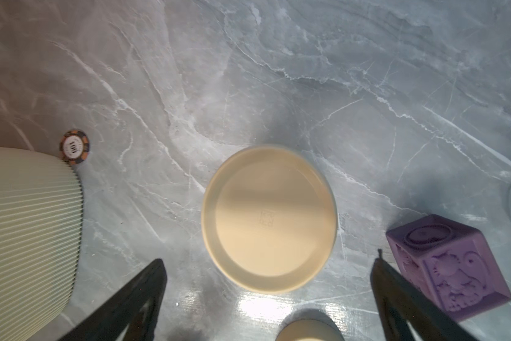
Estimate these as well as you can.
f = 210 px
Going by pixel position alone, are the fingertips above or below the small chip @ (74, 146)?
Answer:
below
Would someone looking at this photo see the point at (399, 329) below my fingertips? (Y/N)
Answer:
Y
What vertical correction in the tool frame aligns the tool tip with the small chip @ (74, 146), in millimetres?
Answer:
24 mm down
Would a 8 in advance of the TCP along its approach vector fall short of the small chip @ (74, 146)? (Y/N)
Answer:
N
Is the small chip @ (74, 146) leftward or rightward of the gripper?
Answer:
left
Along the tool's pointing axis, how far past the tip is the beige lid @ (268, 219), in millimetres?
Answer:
30 mm
